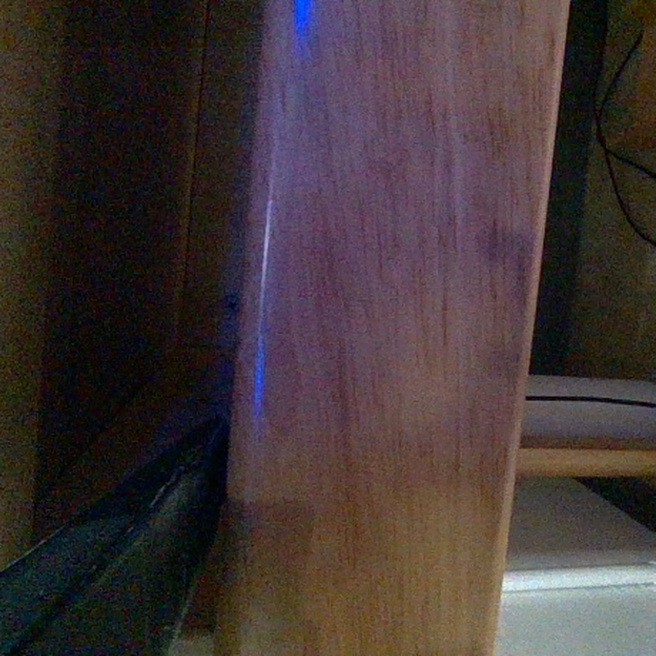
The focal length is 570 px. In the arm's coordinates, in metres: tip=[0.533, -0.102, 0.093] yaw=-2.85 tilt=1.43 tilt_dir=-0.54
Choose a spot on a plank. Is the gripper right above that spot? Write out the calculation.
Plank: at (391, 328)
Spot straight below the gripper: (455, 441)
Gap right in the picture ≈ 0.022 m (measured parallel to the ground, though from here the point appears left of the landing spot)
Gap up in the picture ≈ 0.013 m
Picture right, in the arm's axes = (cos(yaw), sin(yaw)) = (cos(-2.85), sin(-2.85)) = (-0.958, -0.287)
Picture up, in the arm's axes = (-sin(yaw), cos(yaw)) = (0.287, -0.958)
Move = gap right · picture right + gap up · picture up = 0.022 · (-0.958, -0.287) + 0.013 · (0.287, -0.958) = (-0.017, -0.019) m
Goal = tip + move = (0.533, -0.102) + (-0.017, -0.019) = (0.516, -0.121) m
Length of the move = √((-0.017)² + (-0.019)²) = 0.025 m
Lined up (within 0.02 m)? 0.025 ≥ 0.02, so no
